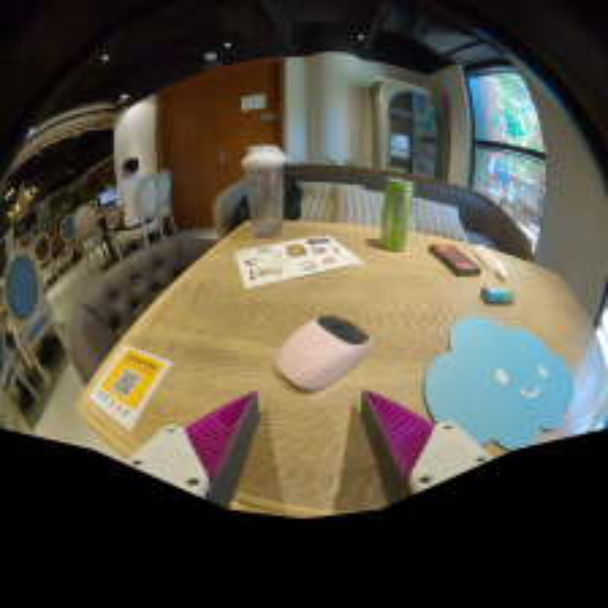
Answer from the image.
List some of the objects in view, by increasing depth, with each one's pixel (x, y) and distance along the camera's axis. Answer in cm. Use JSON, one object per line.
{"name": "yellow QR code card", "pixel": [128, 381], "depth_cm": 21.3}
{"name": "pink computer mouse", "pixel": [321, 351], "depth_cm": 21.9}
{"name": "green bottle", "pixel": [397, 210], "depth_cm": 42.3}
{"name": "clear plastic tumbler", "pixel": [261, 164], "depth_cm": 42.7}
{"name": "white sticker sheet", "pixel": [267, 264], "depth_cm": 43.2}
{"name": "white marker", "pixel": [484, 253], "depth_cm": 45.2}
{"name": "glass door cabinet", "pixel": [408, 123], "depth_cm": 180.7}
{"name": "blue white chair", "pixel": [147, 202], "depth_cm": 204.9}
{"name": "blue white chair", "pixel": [164, 180], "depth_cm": 239.5}

